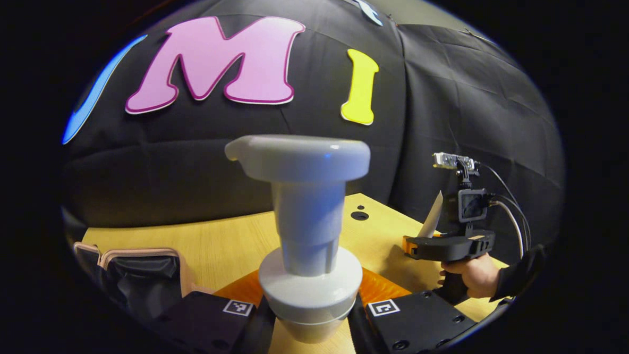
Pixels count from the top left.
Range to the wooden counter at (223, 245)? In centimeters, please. about 32.8 centimeters
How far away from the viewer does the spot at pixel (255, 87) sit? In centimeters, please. about 31.6 centimeters
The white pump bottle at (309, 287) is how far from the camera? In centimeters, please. about 6.0 centimeters
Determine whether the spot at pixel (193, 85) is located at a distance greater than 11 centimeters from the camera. yes
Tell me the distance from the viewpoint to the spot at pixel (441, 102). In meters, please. about 0.579 meters
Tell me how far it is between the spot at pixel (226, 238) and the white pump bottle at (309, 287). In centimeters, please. about 38.2 centimeters
